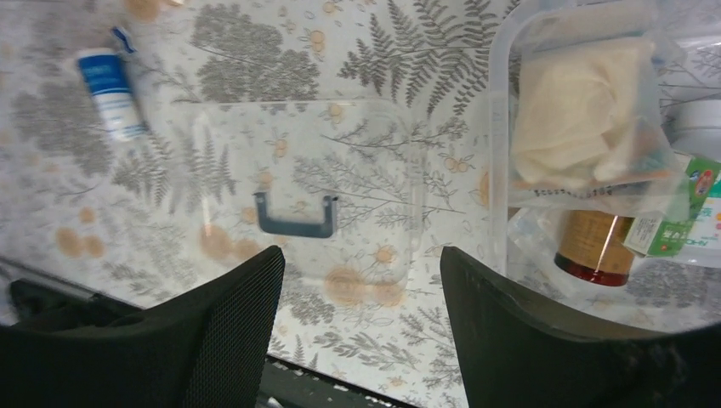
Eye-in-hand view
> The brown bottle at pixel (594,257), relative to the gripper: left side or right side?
Right.
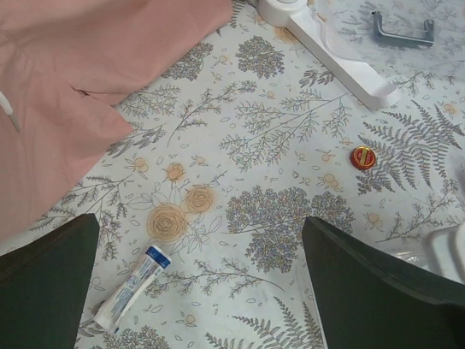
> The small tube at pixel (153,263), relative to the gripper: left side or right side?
Left.
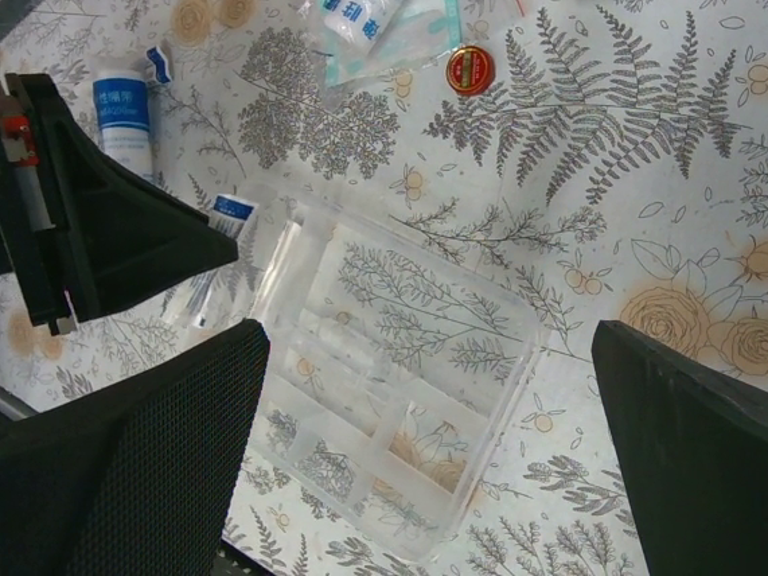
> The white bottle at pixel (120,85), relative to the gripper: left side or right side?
Left.
